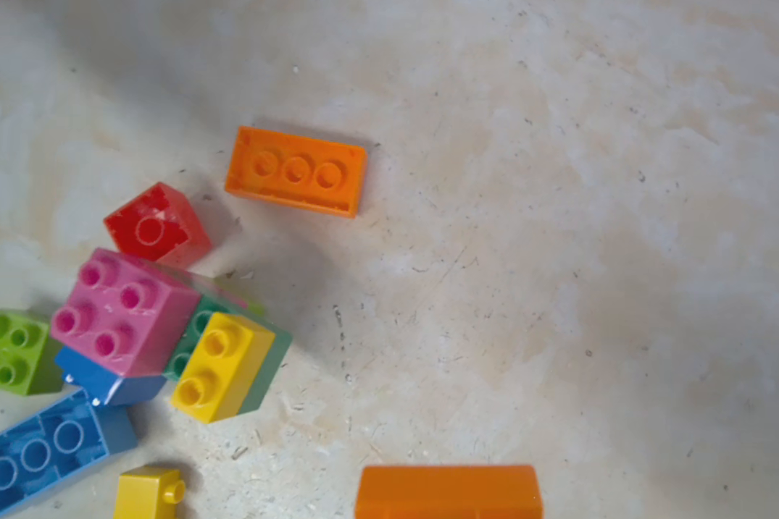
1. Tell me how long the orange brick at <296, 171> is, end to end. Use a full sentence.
At its longest, the orange brick at <296, 171> measures roughly 65 mm.
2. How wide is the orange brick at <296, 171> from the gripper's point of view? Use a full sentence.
For the orange brick at <296, 171>, the width is 31 mm.
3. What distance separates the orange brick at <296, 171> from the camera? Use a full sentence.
The depth of the orange brick at <296, 171> is 236 mm.
